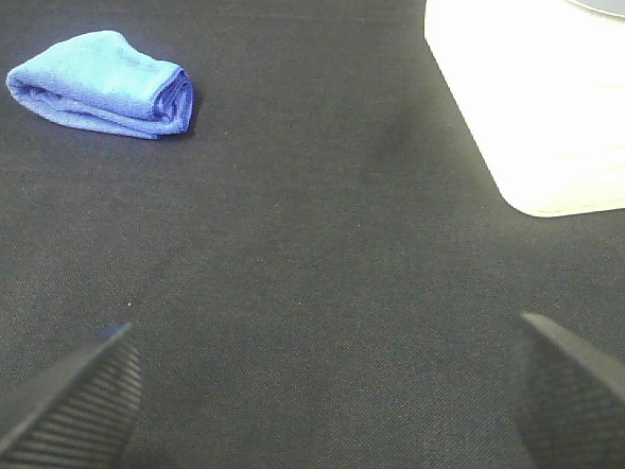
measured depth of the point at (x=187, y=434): 0.34 meters
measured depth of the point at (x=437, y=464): 0.32 meters
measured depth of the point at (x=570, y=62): 0.30 meters
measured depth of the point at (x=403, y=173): 0.46 meters
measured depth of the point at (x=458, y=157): 0.47 meters
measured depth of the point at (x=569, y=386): 0.09 meters
